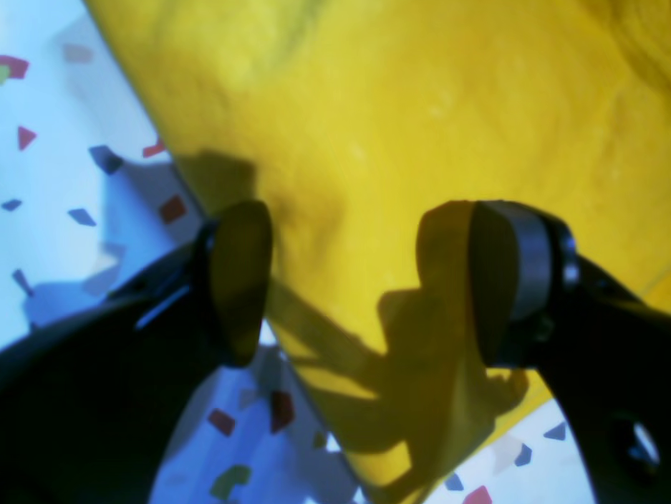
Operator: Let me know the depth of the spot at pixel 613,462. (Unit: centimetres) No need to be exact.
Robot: Close to 6 centimetres.
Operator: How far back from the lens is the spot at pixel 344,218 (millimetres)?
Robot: It's 134 millimetres away.
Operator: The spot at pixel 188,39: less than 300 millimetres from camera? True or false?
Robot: true
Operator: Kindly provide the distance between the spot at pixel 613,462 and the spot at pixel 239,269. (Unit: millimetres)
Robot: I get 85 millimetres.
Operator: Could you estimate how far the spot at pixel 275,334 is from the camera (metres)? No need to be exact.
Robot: Maybe 0.13 metres.
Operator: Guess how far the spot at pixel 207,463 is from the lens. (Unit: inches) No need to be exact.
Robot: Around 5 inches.
